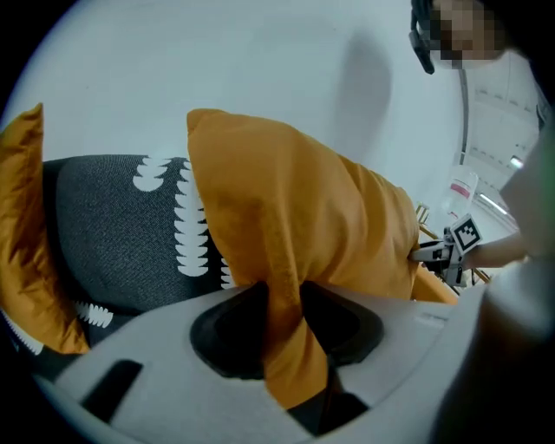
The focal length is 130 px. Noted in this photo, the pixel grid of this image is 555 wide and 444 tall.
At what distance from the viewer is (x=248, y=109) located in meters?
0.17

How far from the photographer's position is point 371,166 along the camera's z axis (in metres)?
0.33

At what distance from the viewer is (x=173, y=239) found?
0.15 metres

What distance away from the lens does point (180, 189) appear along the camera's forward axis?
0.464 ft

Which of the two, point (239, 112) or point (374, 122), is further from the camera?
point (374, 122)

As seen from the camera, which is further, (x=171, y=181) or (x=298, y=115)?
(x=298, y=115)

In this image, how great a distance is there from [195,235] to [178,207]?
43mm

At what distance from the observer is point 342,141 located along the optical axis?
0.844 ft

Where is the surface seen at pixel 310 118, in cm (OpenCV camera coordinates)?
(5.8, -19.1, 20.9)

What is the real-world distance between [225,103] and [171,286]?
297mm

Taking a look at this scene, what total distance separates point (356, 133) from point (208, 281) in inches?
17.25

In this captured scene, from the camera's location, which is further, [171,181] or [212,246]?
[212,246]

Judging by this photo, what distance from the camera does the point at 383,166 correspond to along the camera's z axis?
35.5 centimetres

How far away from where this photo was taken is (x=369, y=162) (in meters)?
0.32

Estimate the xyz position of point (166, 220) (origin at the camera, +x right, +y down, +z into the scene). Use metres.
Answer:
(-0.146, 0.003, 0.139)

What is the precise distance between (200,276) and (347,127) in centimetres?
41.2

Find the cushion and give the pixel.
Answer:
[303, 218]

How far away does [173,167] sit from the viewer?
13.9cm
